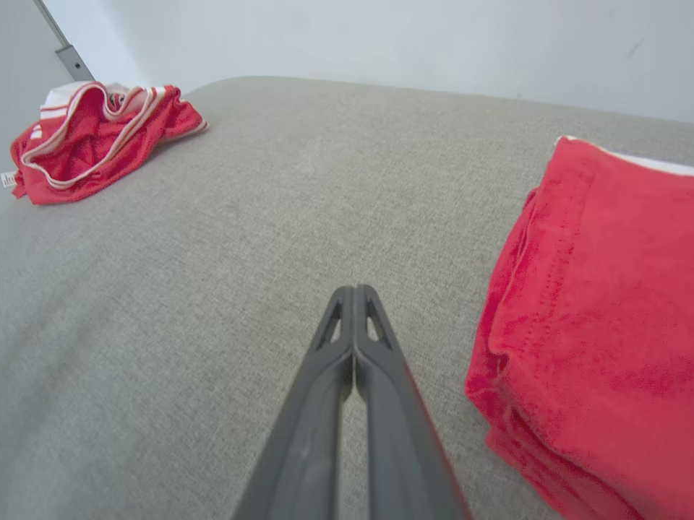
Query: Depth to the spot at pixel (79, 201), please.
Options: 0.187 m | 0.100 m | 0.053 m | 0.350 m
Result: 0.350 m
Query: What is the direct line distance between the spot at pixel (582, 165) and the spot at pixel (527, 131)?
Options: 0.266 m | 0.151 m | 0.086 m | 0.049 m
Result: 0.151 m
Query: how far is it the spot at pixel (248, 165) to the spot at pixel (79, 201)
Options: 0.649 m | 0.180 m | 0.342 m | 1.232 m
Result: 0.180 m
